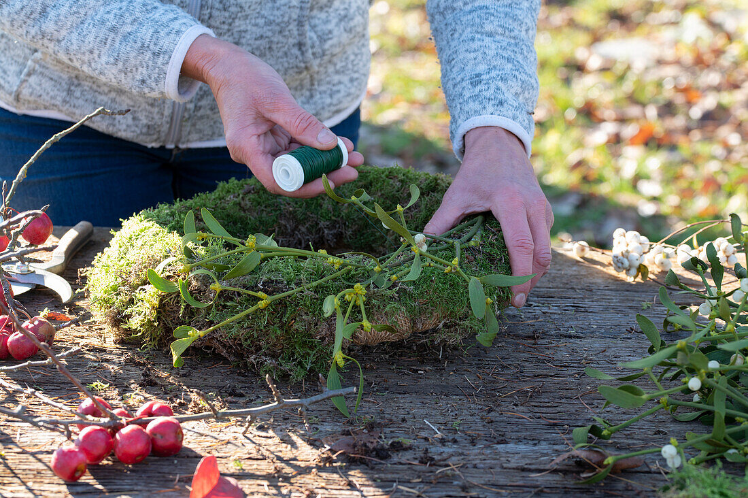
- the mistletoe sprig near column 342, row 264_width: 201 millimetres
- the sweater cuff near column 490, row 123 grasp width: 74 millimetres
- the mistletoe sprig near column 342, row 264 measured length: 324 millimetres
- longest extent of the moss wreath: 371 millimetres
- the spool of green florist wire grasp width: 33 millimetres
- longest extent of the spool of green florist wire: 75 millimetres
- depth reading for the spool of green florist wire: 844 millimetres
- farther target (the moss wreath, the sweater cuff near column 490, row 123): the sweater cuff
